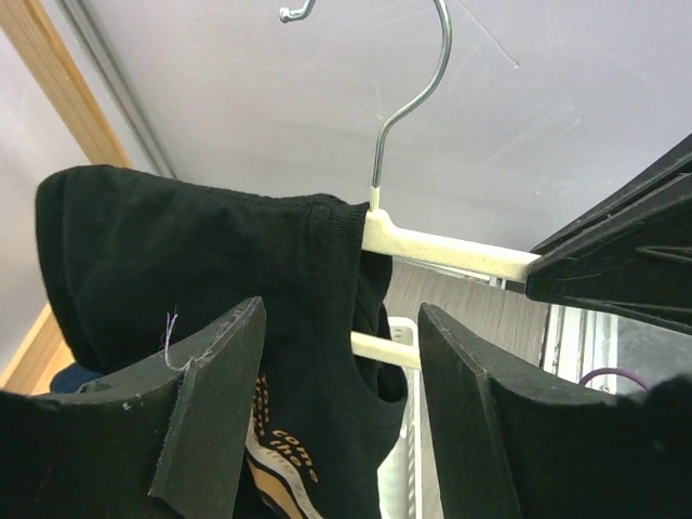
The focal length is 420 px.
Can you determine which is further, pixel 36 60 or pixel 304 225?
pixel 36 60

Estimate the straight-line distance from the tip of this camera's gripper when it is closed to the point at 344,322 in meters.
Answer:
0.029

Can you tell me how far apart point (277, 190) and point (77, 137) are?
331 mm

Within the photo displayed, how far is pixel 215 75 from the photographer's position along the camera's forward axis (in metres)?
0.611

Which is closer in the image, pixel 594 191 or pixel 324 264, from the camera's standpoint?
pixel 324 264

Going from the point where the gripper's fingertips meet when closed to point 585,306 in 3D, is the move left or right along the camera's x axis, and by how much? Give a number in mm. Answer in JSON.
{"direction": "right", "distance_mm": 84}

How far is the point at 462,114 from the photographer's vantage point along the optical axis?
51.7cm

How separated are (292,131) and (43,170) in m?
0.369

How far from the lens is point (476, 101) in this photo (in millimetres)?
498

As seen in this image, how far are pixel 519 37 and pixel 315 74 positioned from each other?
9.83 inches

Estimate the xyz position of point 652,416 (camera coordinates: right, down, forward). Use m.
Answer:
(0.030, 0.015, 0.041)

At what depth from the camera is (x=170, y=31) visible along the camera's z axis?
0.579 meters

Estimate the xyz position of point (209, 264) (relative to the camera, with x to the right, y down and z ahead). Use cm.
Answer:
(-6.0, 0.1, 18.5)

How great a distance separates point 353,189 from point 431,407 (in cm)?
59.4

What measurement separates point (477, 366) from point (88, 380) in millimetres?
510

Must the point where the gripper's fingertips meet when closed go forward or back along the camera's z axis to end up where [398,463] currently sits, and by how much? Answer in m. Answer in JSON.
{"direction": "forward", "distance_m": 0.335}

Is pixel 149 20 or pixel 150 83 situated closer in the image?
pixel 149 20

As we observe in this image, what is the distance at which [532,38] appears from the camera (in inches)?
16.61

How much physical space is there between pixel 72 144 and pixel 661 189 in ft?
2.469

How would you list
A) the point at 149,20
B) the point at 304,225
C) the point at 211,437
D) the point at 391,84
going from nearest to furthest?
the point at 211,437
the point at 304,225
the point at 391,84
the point at 149,20

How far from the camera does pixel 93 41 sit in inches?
24.27

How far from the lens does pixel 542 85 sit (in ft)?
1.494

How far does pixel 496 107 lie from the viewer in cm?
49.4

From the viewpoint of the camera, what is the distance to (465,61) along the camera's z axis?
1.526 feet

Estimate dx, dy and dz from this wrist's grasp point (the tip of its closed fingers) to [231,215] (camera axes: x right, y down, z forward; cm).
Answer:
(-4.5, -3.6, 2.4)

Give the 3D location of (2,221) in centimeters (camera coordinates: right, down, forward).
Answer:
(-47.4, -5.5, 57.7)

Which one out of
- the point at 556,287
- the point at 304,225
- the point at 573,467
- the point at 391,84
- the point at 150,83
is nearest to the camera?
the point at 573,467
